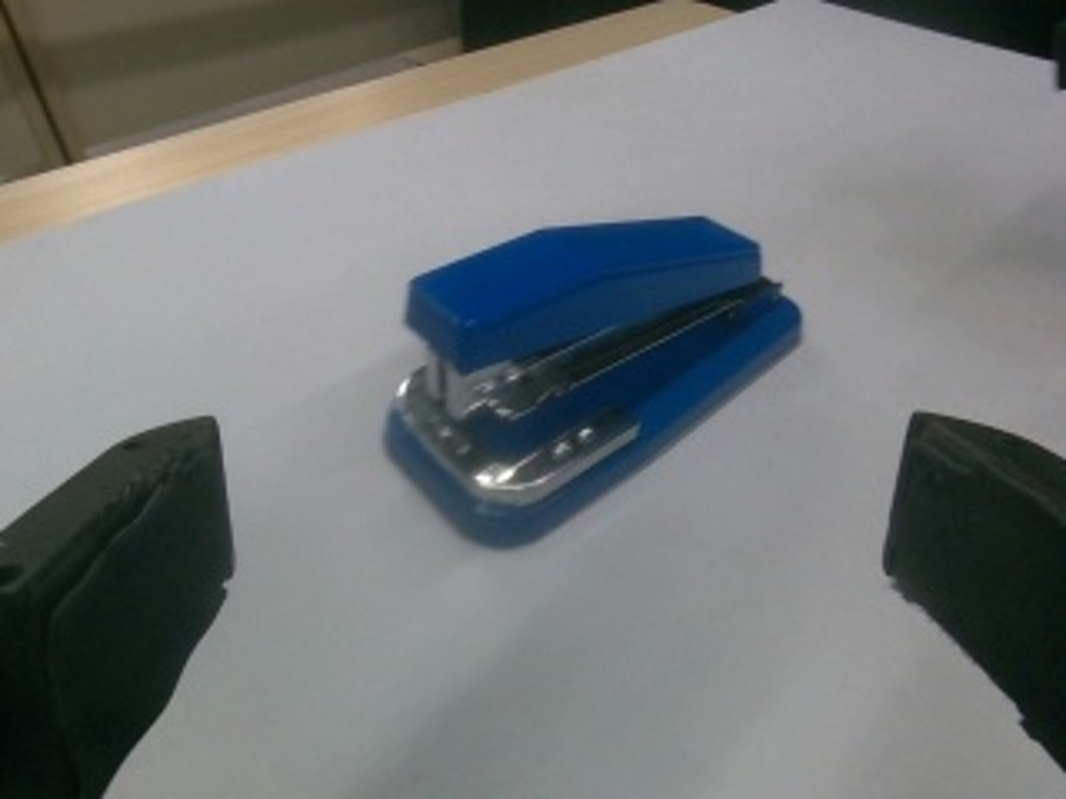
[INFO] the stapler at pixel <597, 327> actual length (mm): 115
